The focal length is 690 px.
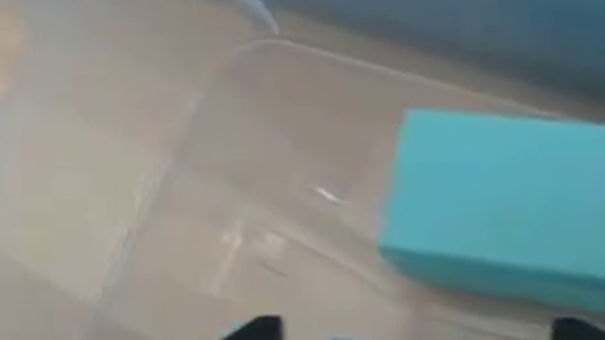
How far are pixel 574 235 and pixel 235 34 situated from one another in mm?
120

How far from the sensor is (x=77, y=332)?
189mm

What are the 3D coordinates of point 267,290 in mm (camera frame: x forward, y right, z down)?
(172, -8, 30)

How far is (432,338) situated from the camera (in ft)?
0.503

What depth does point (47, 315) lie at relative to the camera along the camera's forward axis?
0.194 metres

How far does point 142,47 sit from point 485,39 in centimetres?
10.3

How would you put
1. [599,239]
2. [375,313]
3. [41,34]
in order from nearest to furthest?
[599,239] < [375,313] < [41,34]

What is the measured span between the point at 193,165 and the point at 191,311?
0.041 meters

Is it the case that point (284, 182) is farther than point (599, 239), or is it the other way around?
point (284, 182)

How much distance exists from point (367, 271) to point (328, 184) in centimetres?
2.5

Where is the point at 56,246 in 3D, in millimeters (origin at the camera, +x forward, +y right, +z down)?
(201, -70, 22)

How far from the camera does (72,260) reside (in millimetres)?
197

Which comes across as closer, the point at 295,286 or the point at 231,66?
the point at 295,286

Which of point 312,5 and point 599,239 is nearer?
point 599,239

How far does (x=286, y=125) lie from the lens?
7.37 inches

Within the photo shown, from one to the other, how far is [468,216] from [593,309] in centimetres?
3.8

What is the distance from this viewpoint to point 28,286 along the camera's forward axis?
7.87 inches

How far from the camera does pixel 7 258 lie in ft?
0.676

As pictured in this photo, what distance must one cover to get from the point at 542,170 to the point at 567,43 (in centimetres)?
5.6

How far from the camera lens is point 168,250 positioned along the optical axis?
0.614 ft

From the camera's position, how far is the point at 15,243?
0.207 meters

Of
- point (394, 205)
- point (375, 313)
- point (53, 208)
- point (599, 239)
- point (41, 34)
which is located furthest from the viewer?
point (41, 34)

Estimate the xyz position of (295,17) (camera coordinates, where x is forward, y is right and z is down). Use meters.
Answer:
(0.198, -0.001, -0.042)
